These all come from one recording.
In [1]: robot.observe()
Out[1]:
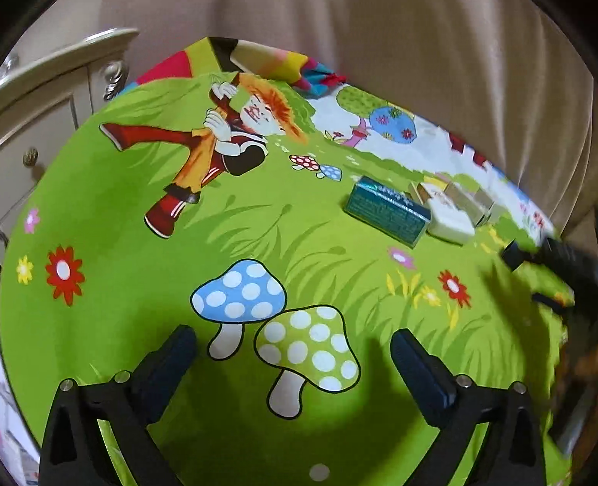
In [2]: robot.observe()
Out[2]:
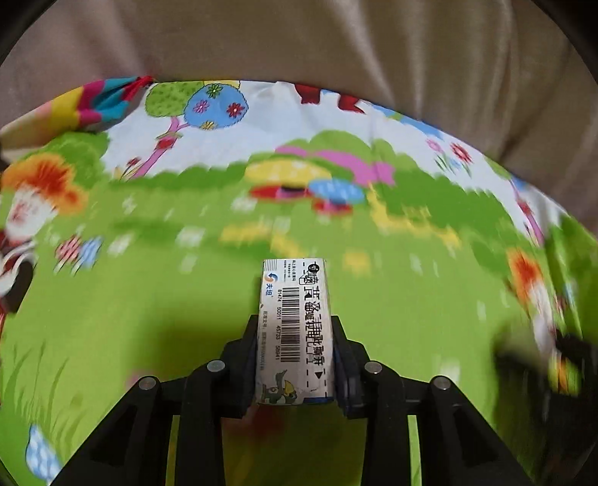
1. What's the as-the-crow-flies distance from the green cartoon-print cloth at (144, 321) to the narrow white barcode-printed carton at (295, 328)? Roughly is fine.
9 centimetres.
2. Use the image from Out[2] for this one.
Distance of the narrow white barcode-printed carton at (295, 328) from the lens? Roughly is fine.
10 centimetres.
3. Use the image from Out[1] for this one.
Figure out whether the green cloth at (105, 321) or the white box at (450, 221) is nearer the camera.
The green cloth.
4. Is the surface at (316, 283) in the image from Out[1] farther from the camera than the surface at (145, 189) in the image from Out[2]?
Nope.
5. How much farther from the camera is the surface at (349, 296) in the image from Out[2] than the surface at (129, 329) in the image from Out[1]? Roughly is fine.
5 centimetres.
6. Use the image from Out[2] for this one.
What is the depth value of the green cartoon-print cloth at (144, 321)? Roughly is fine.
11 centimetres.
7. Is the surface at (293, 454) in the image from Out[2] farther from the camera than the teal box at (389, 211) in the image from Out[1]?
Nope.
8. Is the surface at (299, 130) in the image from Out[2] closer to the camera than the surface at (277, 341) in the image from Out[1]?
Nope.
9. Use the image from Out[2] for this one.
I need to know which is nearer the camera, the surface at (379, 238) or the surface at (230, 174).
The surface at (379, 238).
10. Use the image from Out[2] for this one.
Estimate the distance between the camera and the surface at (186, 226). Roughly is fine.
17 centimetres.
